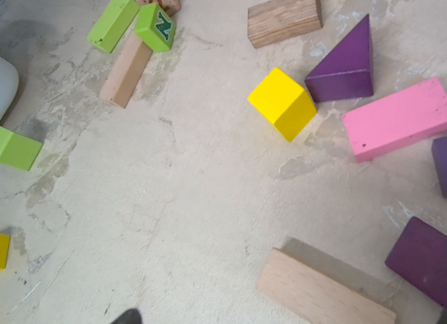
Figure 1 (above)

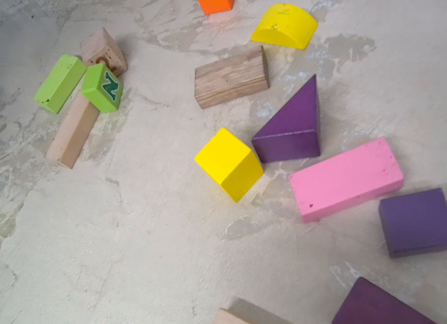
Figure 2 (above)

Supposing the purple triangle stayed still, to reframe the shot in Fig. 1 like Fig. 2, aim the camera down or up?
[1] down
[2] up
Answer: [2]
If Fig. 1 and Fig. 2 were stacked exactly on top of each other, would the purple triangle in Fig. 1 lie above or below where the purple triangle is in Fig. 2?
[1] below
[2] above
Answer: [2]
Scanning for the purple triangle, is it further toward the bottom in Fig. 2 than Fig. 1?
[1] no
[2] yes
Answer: [2]
